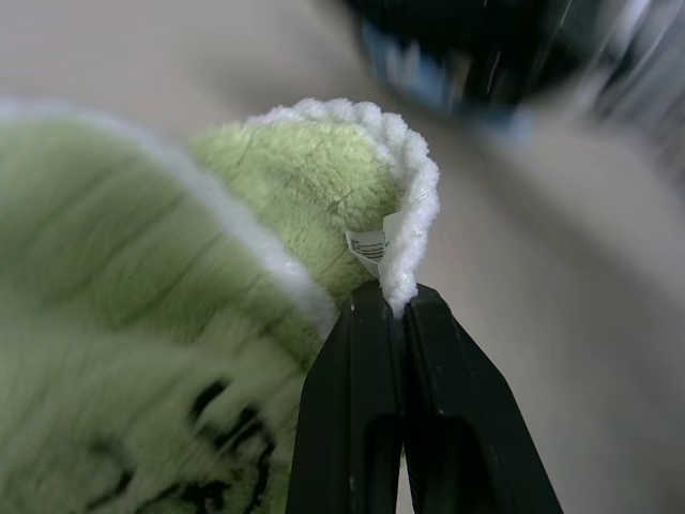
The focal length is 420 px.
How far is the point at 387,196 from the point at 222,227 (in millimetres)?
42

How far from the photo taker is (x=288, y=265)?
0.106 m

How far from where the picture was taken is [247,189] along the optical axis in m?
0.113

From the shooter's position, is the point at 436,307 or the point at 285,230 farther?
the point at 285,230

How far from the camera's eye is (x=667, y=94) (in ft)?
0.543

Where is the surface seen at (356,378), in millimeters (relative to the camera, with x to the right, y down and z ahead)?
(2, 18, 63)

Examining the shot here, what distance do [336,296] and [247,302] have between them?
0.021 m

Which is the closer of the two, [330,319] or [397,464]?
[397,464]

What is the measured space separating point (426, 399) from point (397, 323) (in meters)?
0.018

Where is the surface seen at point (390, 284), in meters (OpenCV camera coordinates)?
(0.009, 0.005, 0.080)

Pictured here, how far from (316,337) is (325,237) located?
0.026m

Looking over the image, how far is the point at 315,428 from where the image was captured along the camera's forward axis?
0.060 meters

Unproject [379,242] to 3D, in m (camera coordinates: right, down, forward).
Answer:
(0.008, -0.004, 0.096)

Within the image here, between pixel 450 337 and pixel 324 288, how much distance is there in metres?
0.039

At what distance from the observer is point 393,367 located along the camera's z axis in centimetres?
6.6

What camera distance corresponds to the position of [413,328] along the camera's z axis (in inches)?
2.86

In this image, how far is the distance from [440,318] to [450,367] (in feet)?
0.036

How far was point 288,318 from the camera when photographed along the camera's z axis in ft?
0.324

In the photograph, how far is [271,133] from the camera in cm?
11.3

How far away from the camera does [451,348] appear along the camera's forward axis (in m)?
0.069

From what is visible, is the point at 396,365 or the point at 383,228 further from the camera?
the point at 383,228
